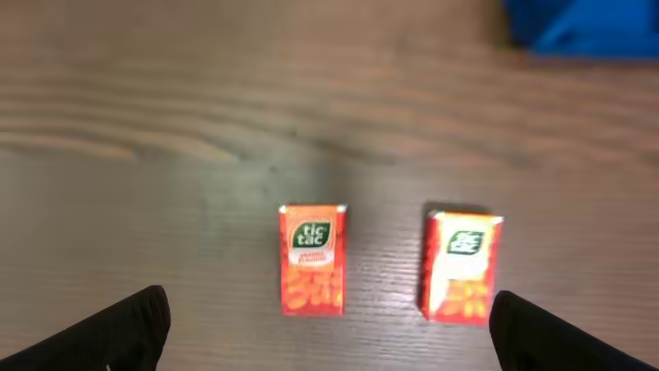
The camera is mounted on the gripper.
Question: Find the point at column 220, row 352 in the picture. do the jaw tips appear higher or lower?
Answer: higher

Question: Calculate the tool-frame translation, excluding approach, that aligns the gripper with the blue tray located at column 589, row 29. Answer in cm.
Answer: right by 12.3 cm, up by 7.1 cm

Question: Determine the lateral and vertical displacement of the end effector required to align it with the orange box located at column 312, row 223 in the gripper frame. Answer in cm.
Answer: left by 1.1 cm, down by 2.8 cm

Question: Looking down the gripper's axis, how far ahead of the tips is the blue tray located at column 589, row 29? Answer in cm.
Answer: 11.8 cm

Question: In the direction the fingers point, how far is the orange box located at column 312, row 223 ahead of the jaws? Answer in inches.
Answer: 3.5 in

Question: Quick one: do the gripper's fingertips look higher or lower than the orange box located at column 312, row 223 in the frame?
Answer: lower

